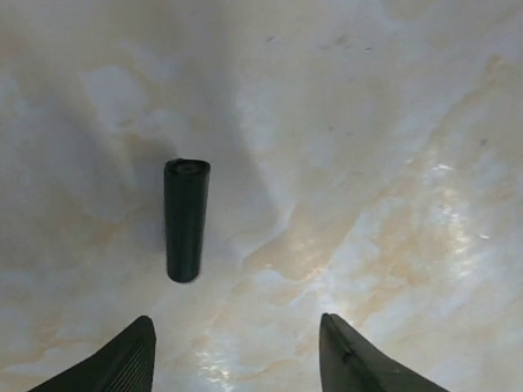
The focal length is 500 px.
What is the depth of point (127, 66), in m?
0.123
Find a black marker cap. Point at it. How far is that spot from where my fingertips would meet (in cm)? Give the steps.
Where the fingertips would meet: pixel (238, 327), depth ≈ 14.9 cm
Black marker cap: pixel (186, 219), depth ≈ 14.3 cm
Ahead = object depth - fingertip depth = 14.3 - 14.9 = -0.6 cm
Right of the fingertips ≈ -1.5 cm
Down from the fingertips ≈ -3.2 cm
Distance = sqrt(ahead^2 + right^2 + down^2) = sqrt((-0.6)^2 + (-1.5)^2 + (-3.2)^2) = 3.6 cm
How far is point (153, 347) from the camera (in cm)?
14.2
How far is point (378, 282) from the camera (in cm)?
19.4
